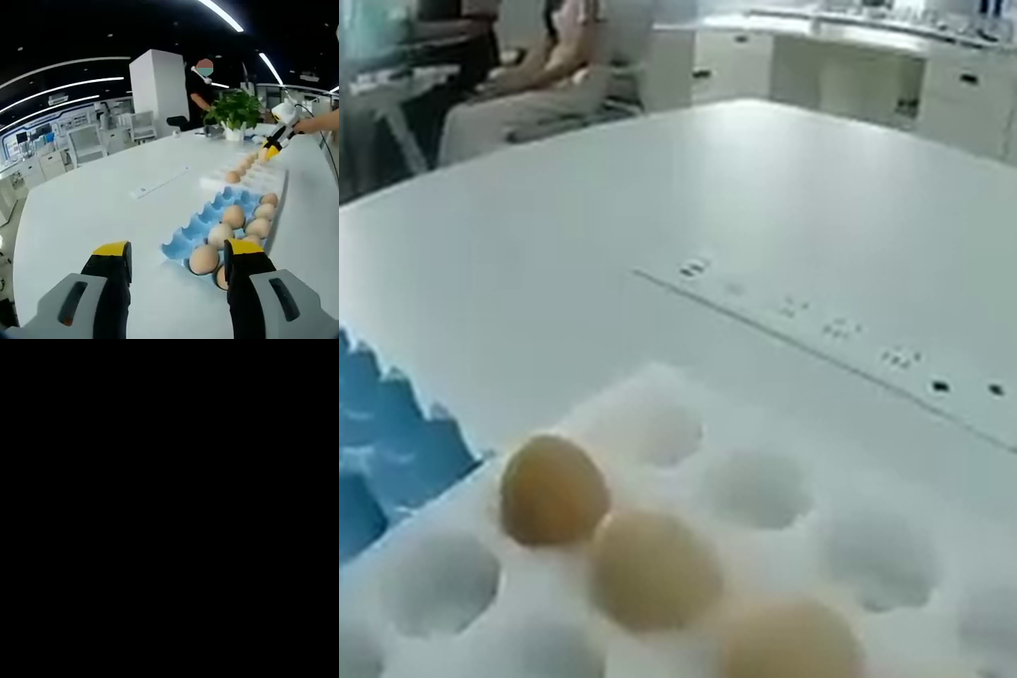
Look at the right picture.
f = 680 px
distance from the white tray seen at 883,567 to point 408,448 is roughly 211 millimetres
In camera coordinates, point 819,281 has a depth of 466 millimetres.
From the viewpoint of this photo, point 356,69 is 1640 millimetres away.
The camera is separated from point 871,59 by 3488 millimetres.
